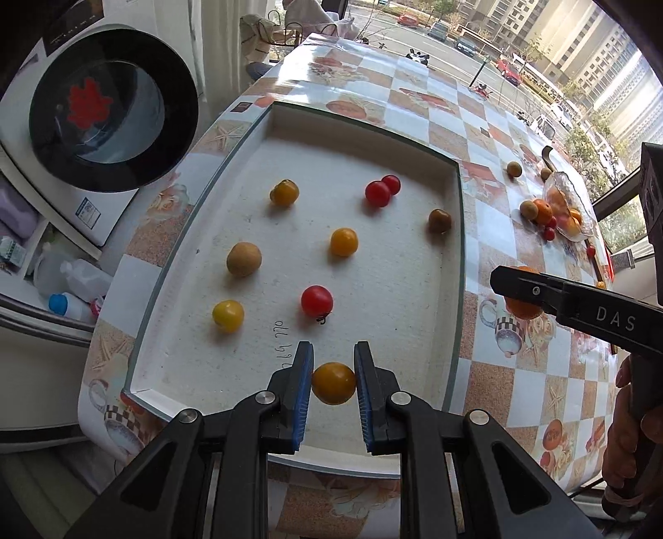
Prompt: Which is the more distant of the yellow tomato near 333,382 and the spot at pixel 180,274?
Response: The spot at pixel 180,274.

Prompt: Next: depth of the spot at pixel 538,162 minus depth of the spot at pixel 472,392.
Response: Around 16.9 centimeters.

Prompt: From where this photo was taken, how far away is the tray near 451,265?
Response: Around 20.3 centimeters.

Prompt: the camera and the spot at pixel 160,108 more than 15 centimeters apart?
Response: Yes.

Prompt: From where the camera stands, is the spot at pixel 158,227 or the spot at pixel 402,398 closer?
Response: The spot at pixel 402,398.

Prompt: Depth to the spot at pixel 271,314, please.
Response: Around 17.7 centimeters.

